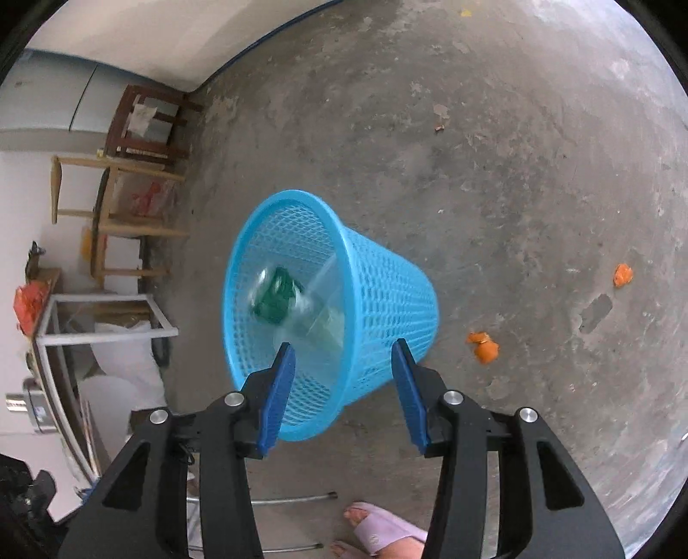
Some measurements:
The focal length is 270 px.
Estimate the distance between the camera and the spot at pixel (149, 170).
About 82.7 centimetres

Which one is closer up, the spot at pixel (212, 145) or the spot at pixel (541, 170)?
The spot at pixel (541, 170)

Can you estimate how far the spot at pixel (354, 190) is from the spot at pixel (212, 145)?
About 75.6 centimetres

Hey, which is nearer the camera, the spot at pixel (380, 426) or the spot at pixel (520, 350)?
The spot at pixel (520, 350)

